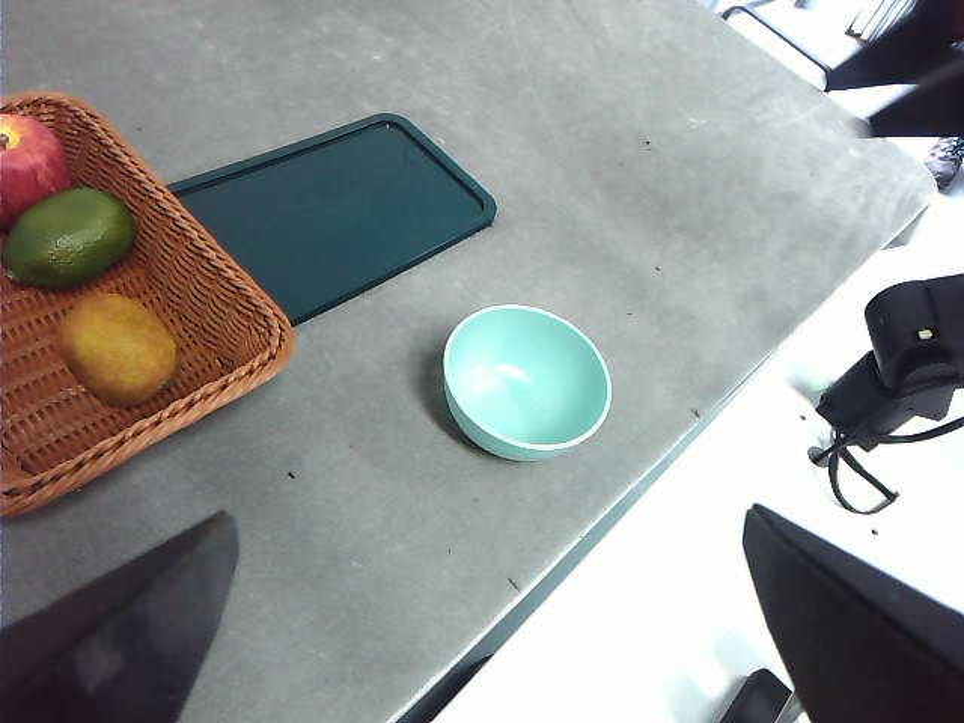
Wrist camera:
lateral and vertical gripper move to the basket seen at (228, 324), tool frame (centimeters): left by 18, down by 6
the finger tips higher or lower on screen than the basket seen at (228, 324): lower
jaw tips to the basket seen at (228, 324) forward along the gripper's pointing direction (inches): 13
